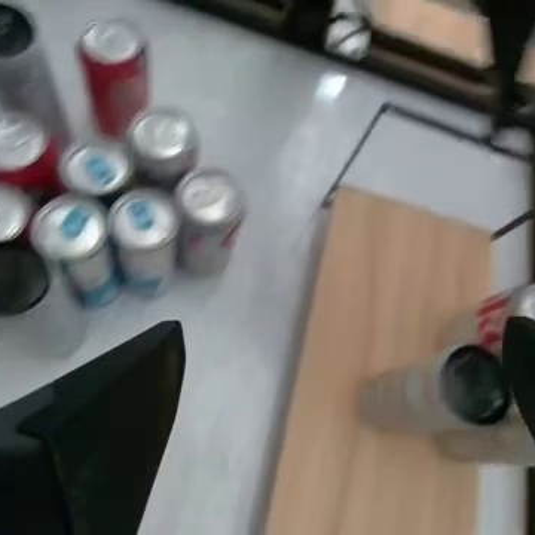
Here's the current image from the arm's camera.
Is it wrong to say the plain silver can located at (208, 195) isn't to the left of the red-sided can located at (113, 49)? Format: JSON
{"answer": "no"}

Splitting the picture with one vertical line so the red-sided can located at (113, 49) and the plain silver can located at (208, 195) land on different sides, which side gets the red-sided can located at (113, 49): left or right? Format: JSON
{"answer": "left"}

